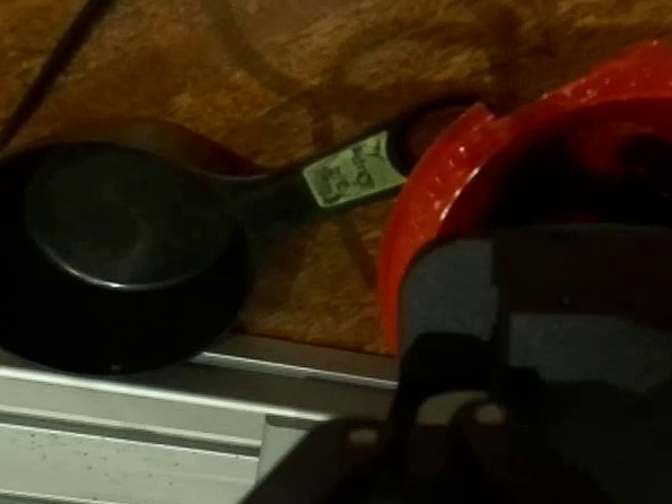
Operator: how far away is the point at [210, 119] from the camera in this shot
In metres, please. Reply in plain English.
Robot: The range from the camera to the point at [210, 119] is 0.277 metres.
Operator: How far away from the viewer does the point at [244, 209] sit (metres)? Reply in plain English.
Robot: The point at [244, 209] lies at roughly 0.248 metres from the camera.
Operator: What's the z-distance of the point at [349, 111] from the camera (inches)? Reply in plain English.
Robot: The range from the camera to the point at [349, 111] is 10.7 inches.
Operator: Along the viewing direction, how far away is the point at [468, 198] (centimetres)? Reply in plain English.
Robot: Seen from the camera, the point at [468, 198] lies at a depth of 22.8 centimetres.
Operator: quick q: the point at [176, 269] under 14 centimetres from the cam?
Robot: no
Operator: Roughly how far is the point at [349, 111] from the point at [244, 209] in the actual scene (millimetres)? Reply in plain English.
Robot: Taking depth into account, the point at [349, 111] and the point at [244, 209] are 50 millimetres apart.
